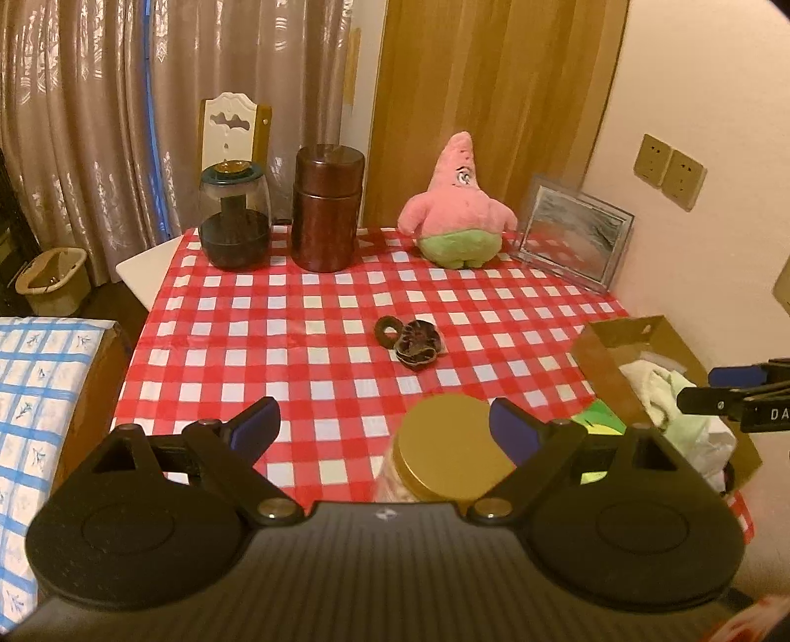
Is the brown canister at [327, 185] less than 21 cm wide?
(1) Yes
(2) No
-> 1
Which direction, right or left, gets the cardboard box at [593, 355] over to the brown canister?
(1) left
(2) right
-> 1
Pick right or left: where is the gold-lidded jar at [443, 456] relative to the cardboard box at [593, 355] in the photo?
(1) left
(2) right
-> 1
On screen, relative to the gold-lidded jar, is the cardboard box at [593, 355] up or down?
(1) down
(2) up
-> 2
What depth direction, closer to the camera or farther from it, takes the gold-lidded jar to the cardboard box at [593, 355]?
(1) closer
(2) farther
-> 2
